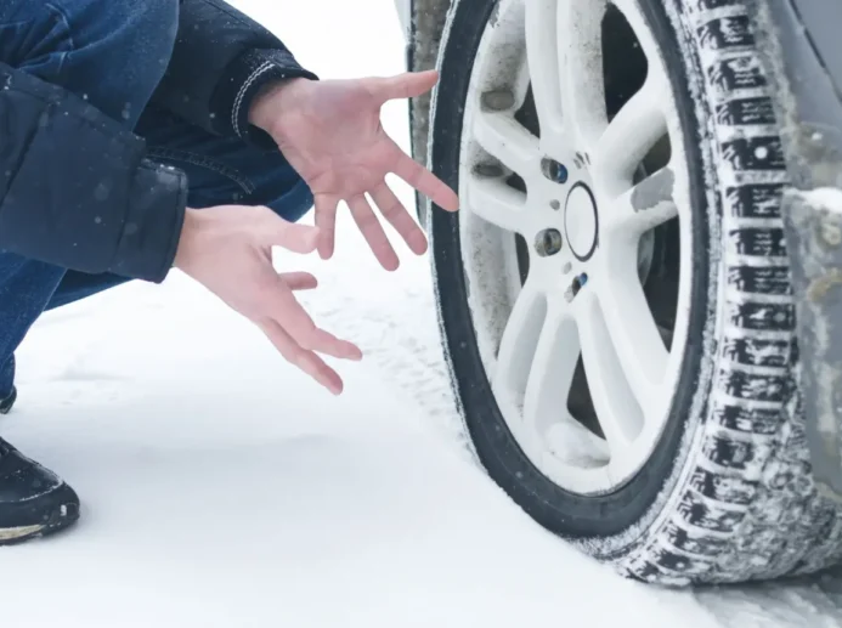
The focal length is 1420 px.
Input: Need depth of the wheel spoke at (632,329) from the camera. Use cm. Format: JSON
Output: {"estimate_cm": 131}
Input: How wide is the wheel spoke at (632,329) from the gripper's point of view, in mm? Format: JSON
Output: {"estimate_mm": 44}
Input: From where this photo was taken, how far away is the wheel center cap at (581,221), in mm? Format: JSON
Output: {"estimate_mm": 1386}
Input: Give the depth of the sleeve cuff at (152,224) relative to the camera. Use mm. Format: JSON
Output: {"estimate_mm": 1256}
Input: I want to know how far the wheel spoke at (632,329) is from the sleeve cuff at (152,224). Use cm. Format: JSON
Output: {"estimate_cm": 45}
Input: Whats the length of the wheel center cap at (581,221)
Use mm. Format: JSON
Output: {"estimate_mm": 75}
